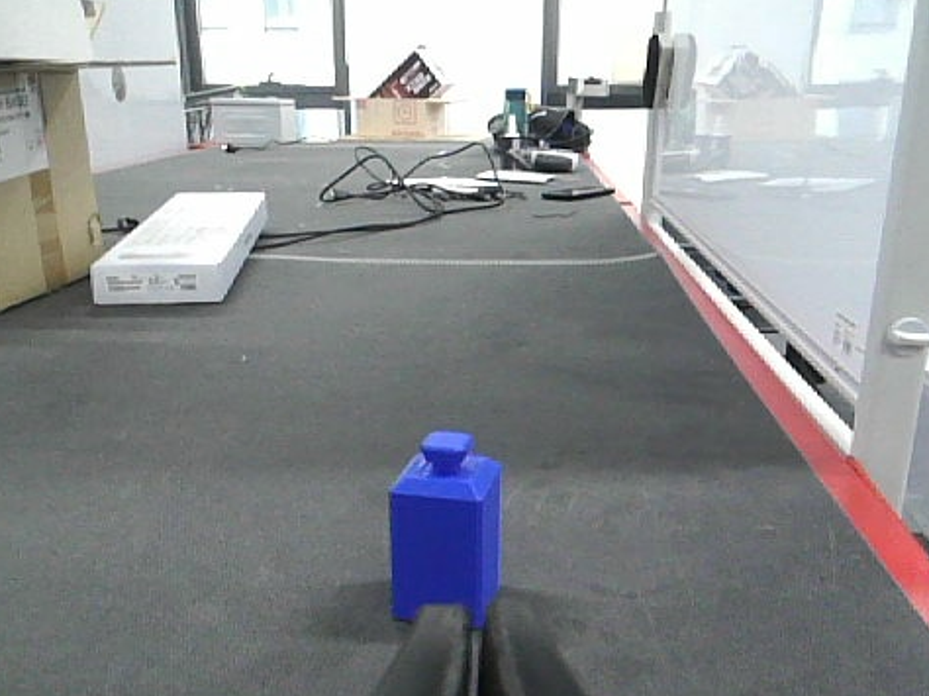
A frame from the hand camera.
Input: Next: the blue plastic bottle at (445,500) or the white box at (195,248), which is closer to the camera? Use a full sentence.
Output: In the comparison between the blue plastic bottle at (445,500) and the white box at (195,248), the closer to the camera is the blue plastic bottle.
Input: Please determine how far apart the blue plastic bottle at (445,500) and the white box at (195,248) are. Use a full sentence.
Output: Taking depth into account, the blue plastic bottle at (445,500) and the white box at (195,248) are 81.7 cm apart.
